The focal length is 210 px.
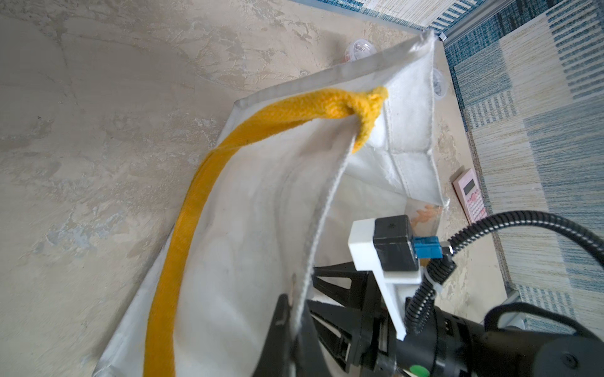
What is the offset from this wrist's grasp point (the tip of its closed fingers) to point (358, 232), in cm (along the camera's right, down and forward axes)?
(4.8, -1.6, 6.2)

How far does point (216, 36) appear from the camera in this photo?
1.088 feet

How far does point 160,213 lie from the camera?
266 mm

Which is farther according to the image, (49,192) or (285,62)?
(285,62)

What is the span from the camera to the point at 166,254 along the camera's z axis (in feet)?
0.817

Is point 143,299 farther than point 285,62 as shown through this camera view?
No

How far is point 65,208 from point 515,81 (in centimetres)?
96.0

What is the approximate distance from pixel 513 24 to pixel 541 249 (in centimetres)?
56.6

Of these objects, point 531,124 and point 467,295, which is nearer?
point 467,295

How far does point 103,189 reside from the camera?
9.69 inches

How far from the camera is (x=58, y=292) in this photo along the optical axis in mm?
218

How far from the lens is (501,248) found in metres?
0.636

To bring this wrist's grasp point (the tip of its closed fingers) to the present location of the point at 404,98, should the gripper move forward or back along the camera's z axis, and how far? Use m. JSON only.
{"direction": "forward", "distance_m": 0.040}

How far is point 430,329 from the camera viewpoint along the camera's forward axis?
18.4 centimetres

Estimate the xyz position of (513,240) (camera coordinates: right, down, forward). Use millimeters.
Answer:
(641, 156, 611)

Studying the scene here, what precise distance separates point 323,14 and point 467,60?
53.5 centimetres

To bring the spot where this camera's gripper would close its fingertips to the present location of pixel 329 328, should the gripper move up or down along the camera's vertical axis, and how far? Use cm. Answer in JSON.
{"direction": "down", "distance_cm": 8.4}

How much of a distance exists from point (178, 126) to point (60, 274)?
19.7cm

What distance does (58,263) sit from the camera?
0.222 m

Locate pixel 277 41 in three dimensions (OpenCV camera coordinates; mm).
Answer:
(-28, -238, 376)

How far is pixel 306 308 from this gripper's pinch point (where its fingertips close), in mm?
15

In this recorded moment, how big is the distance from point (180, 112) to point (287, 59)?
206 mm

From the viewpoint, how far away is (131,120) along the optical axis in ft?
0.880

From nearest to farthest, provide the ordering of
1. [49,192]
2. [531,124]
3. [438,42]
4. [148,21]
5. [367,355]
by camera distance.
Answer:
[367,355]
[49,192]
[148,21]
[531,124]
[438,42]

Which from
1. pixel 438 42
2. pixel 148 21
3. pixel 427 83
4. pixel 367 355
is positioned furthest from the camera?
pixel 438 42

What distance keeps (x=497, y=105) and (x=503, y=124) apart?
55mm

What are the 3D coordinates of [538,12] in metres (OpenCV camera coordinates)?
(0.604, -0.393, 0.518)
